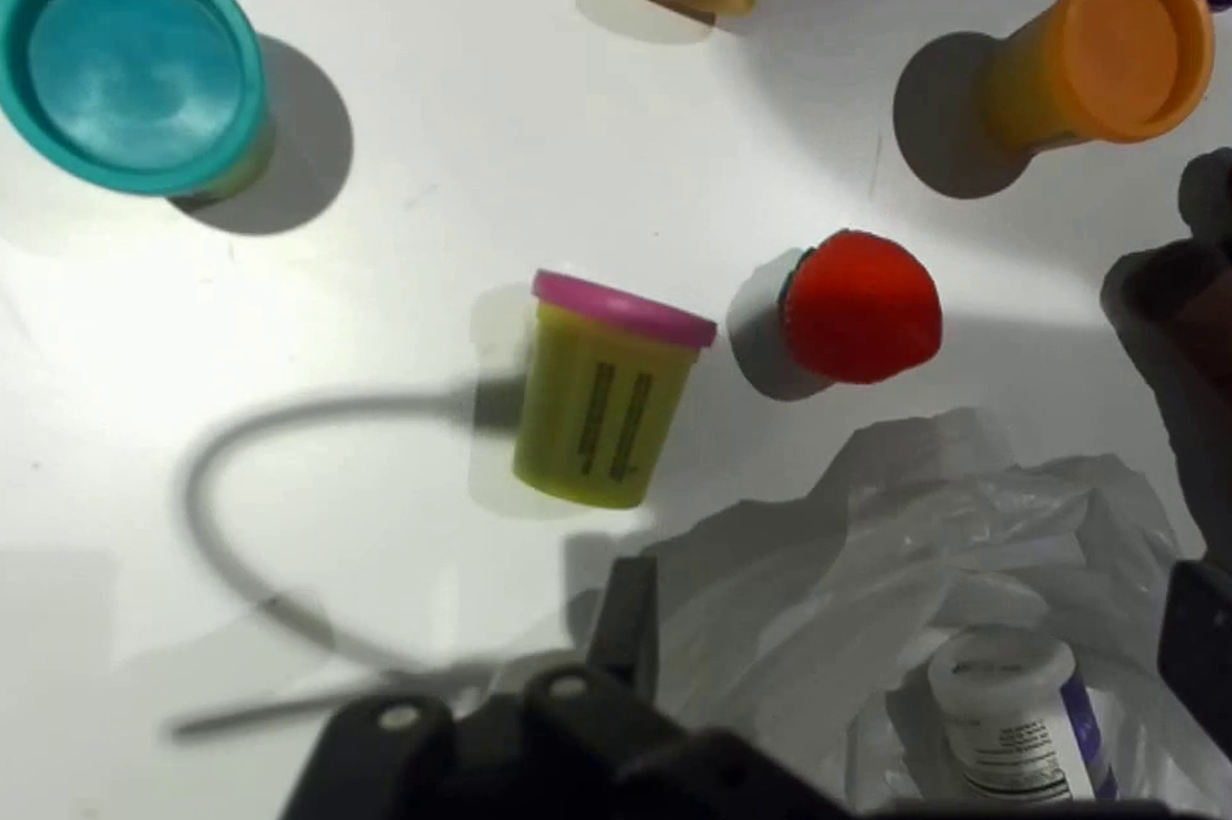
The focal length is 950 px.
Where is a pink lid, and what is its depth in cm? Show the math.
Position in the image: (619, 309)
Opposite edges: (533, 283), (715, 338)
Span in pixels = sqrt((715 - 533)^2 + (338 - 283)^2) = 190 px
Real span ≈ 4.9 cm
Distance = focal length * real span / span in pixels = 950 * 4.9 / 190 = 24.5 cm
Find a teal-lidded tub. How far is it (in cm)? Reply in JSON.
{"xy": [124, 66], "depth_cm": 20.1}
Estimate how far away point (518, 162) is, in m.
0.272
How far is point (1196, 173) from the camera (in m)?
0.337
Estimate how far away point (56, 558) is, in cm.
25.2
